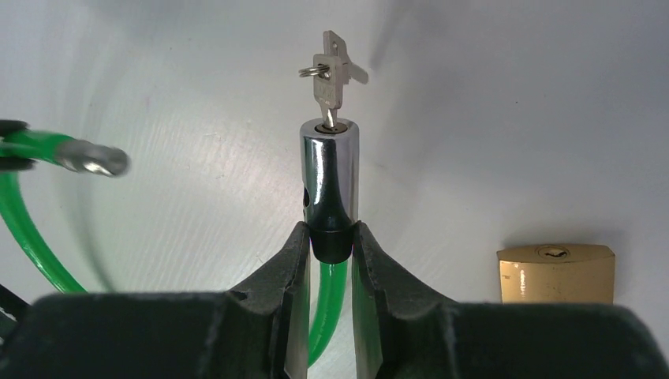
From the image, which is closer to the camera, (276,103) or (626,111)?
(626,111)

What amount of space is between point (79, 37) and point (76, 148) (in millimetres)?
130

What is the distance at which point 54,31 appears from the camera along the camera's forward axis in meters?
0.203

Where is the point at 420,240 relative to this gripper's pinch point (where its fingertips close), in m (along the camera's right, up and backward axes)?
(0.047, -0.011, -0.037)

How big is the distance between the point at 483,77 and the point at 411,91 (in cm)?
3.2

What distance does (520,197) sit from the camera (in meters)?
0.165

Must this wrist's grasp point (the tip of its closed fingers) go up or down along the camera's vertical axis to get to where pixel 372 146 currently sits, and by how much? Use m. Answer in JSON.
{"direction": "up", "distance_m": 0.039}

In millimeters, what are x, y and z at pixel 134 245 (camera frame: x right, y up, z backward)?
(-150, -41, -250)

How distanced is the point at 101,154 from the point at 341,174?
0.081 meters

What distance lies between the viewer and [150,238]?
24.3cm

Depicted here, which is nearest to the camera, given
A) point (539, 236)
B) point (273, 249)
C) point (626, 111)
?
point (626, 111)

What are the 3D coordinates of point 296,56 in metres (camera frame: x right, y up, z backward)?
(-0.021, 0.067, -0.170)

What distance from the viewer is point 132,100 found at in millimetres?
205

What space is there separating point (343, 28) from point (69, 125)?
0.197m

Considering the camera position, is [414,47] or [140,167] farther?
[140,167]

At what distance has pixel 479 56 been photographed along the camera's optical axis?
0.148m

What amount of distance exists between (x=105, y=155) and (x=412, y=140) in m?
0.128

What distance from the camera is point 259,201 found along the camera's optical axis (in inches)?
8.10

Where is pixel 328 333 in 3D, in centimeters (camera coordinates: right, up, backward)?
(-0.5, -7.6, -17.8)

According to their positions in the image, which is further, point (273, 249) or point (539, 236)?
point (273, 249)

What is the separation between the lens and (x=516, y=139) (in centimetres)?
15.6

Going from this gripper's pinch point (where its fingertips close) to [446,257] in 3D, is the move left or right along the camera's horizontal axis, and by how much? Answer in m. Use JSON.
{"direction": "right", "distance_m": 0.061}

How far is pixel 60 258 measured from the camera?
0.280m

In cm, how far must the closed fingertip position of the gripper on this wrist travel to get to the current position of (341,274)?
2.3

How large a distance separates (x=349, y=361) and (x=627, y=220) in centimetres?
18.0

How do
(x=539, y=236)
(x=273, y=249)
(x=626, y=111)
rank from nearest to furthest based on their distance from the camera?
(x=626, y=111)
(x=539, y=236)
(x=273, y=249)

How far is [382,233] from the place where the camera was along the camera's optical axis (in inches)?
7.53
